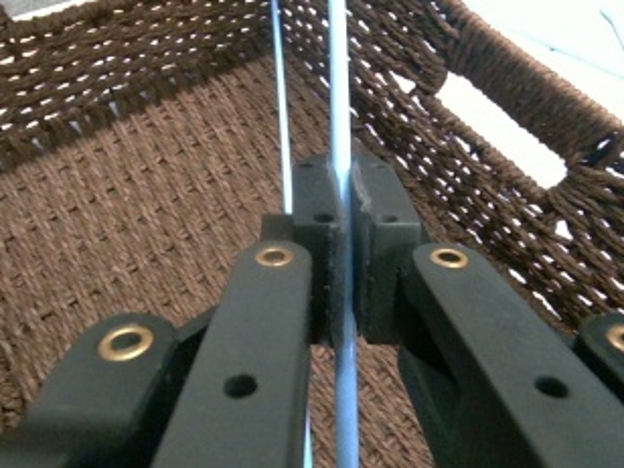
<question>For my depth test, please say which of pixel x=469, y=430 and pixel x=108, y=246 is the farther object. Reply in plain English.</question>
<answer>Pixel x=108, y=246 is further away.</answer>
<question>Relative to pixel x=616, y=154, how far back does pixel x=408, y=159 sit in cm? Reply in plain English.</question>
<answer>Around 9.2 cm, I think.</answer>
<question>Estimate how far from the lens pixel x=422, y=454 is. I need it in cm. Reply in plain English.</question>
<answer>Pixel x=422, y=454 sits about 20.8 cm away.</answer>
